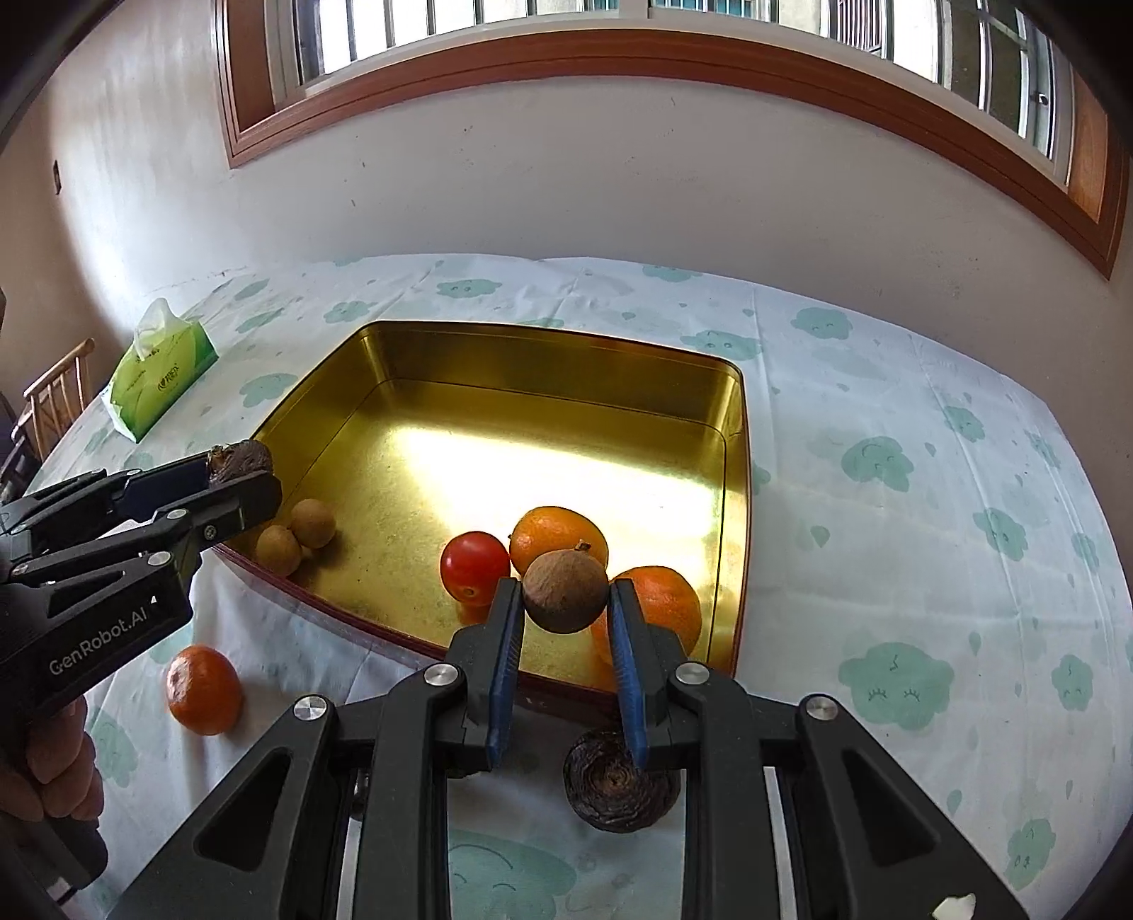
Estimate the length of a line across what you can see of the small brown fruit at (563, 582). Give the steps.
True size ≈ 2.3 cm
Edges: (557, 550), (574, 632)
Size in pixels = √((574 - 557)² + (632 - 550)²) = 84 px
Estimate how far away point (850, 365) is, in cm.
29.9
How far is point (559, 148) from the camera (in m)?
0.431
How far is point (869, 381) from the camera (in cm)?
28.6
